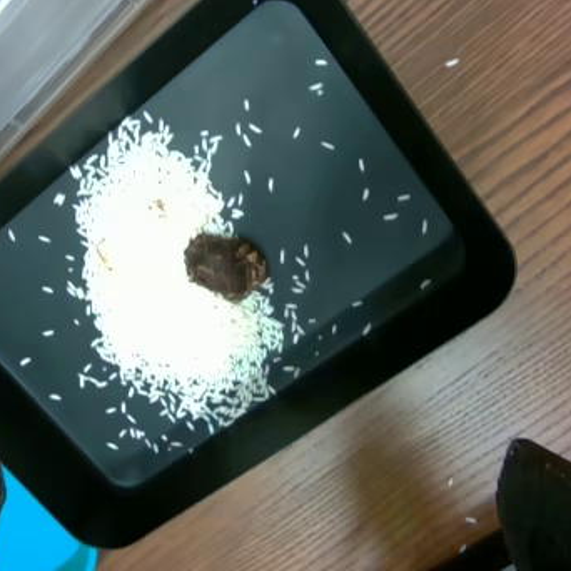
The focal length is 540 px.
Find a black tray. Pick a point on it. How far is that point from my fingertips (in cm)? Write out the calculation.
Where the fingertips would meet: pixel (246, 467), depth ≈ 9.5 cm
Black tray: pixel (428, 276), depth ≈ 28.5 cm
Forward = object depth - fingertip depth = 28.5 - 9.5 = 19.0 cm
Right of the fingertips ≈ 9.5 cm
Down from the fingertips ≈ -3.1 cm
Straight-line distance = √(forward² + right² + down²) = √(19.0² + 9.5² + (-3.1)²) = 21.5 cm
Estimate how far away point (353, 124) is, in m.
0.266
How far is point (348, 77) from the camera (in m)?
0.261
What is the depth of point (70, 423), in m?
0.320
